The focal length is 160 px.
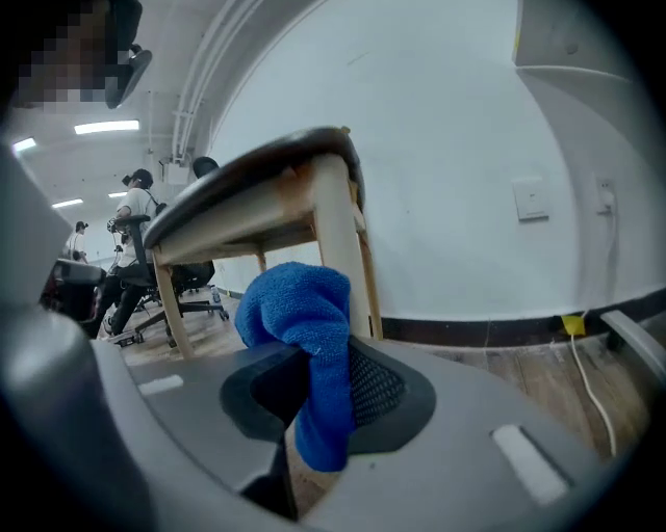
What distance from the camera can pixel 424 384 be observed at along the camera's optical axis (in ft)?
0.154

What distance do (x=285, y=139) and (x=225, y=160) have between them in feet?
5.989

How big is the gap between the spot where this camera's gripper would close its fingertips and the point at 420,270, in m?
0.373

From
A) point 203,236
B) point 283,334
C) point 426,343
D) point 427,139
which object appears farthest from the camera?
point 426,343

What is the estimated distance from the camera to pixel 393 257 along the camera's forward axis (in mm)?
431

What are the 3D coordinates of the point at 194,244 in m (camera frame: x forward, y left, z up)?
(0.147, 0.163, 0.019)

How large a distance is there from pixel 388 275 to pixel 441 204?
0.245 meters

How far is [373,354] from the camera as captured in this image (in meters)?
0.075

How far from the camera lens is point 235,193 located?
0.380ft

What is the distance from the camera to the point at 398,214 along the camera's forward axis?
408mm

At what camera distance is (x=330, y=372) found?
0.082 m

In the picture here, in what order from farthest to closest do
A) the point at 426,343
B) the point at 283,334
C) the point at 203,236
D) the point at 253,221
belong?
the point at 426,343 > the point at 203,236 > the point at 253,221 > the point at 283,334

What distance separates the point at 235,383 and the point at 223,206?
0.143 metres

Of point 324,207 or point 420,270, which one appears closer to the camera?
point 324,207

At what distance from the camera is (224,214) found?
0.413 feet

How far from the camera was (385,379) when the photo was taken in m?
0.061

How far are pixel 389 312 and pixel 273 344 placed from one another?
1.475 feet

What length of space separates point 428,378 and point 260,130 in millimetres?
1277

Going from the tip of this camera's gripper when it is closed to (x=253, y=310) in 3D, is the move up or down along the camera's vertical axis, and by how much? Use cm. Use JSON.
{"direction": "up", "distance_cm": 2.1}

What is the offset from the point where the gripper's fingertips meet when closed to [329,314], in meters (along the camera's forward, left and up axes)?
(-0.021, -0.005, 0.023)

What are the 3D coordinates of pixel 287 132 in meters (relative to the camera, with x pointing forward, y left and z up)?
(0.636, 0.230, 0.644)

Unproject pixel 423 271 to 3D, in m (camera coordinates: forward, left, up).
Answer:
(0.386, -0.240, -0.030)

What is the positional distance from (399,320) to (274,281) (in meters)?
0.456

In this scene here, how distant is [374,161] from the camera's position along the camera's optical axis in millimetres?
422

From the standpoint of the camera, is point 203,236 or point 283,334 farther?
point 203,236

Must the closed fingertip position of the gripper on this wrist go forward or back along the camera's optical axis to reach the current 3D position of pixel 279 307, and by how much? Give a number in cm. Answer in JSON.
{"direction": "back", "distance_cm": 2.3}

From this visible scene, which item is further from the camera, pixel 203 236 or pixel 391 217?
pixel 391 217
